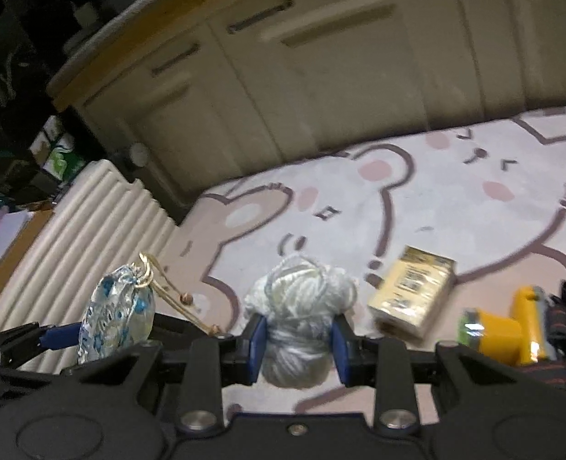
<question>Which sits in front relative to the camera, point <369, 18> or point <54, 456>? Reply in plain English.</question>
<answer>The nearer one is point <54, 456>.</answer>
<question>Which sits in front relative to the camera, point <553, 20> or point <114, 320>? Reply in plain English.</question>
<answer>The nearer one is point <114, 320>.</answer>
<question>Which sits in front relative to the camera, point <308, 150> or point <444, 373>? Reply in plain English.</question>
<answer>The nearer one is point <444, 373>.</answer>
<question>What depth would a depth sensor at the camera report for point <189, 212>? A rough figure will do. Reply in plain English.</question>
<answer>Estimated at 658 millimetres.</answer>
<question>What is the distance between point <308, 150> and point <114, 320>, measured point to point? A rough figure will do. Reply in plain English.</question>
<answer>Approximately 445 millimetres.</answer>
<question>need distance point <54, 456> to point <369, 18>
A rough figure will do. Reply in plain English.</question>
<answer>Roughly 496 millimetres.</answer>
